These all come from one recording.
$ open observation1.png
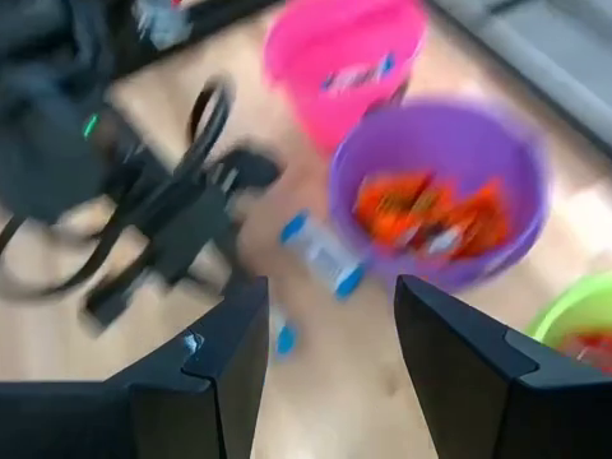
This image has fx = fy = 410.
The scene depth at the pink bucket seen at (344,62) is 46.4 cm.
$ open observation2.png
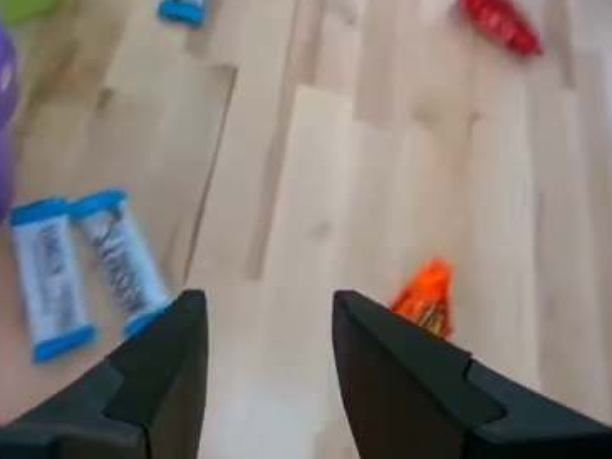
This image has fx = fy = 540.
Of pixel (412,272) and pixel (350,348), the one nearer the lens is pixel (350,348).
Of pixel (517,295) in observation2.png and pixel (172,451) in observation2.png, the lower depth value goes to pixel (172,451) in observation2.png.
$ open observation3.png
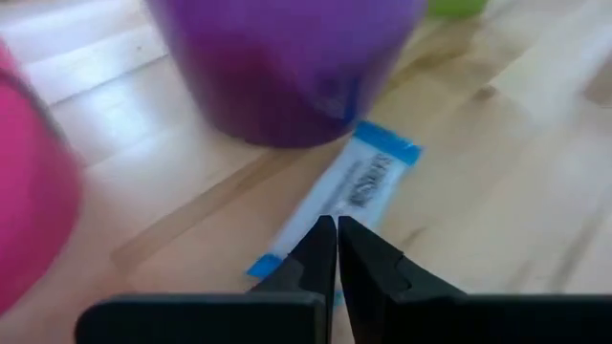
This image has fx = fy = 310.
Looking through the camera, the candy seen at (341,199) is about 13.4 cm away.
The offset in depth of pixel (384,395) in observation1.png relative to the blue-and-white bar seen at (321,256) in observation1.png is -5.8 cm.
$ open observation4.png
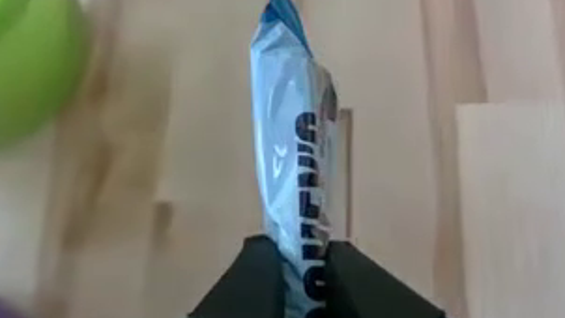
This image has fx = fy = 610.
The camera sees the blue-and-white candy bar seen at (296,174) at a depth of 10.1 cm.
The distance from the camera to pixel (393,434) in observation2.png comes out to 8.1 cm.
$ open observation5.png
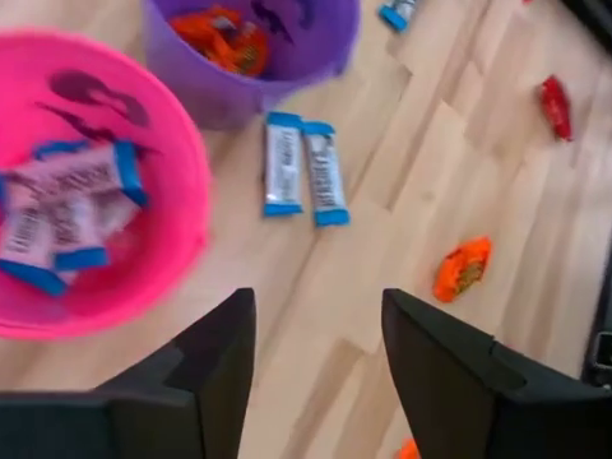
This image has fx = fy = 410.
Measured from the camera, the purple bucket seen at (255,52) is 34.1 cm away.
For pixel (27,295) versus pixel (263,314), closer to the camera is pixel (27,295).
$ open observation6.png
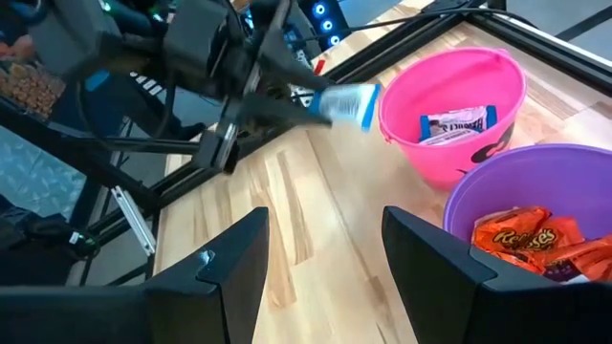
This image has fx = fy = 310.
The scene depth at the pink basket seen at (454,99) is 40.9 cm.
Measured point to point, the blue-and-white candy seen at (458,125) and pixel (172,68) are 33.9 cm apart.
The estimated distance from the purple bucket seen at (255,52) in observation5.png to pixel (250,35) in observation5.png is 1.8 cm.
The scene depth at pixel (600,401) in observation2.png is 36.0 cm.
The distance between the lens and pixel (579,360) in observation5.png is 50.8 cm.
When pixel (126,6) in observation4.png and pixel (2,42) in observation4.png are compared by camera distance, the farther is pixel (126,6) in observation4.png.
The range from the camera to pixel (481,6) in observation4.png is 28.4 cm.
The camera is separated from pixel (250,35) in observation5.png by 34.6 cm.
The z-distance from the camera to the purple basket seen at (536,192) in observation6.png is 28.2 cm.
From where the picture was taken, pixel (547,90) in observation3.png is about 21.5 cm away.
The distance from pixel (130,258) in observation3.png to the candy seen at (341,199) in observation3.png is 8.9 cm.
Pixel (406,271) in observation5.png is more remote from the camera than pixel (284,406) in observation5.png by 7.5 cm.
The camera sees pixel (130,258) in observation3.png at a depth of 12.2 cm.
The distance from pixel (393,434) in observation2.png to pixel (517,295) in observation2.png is 31.8 cm.
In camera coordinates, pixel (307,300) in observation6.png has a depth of 40.0 cm.
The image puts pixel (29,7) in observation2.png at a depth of 35.1 cm.
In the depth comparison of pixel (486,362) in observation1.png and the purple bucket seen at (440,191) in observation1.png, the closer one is pixel (486,362) in observation1.png.
